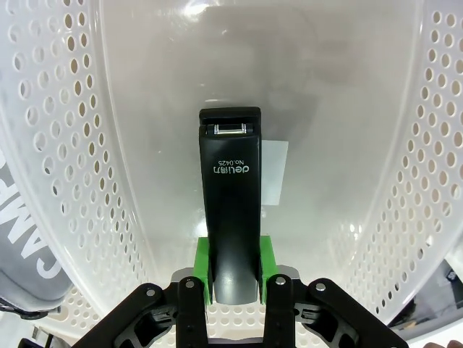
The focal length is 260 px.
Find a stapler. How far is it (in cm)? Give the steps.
Location: (230, 203)
Opposite edges: (205, 206), (260, 205)
Size in the image = sqrt((260 - 205)^2 + (206 - 205)^2) = 55 px
Real size ≈ 2.5 cm
Depth = focal length * real size / size in the image = 260 * 2.5 / 55 = 11.8 cm
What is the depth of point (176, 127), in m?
0.15
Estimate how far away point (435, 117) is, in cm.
11.4
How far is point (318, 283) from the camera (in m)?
0.10
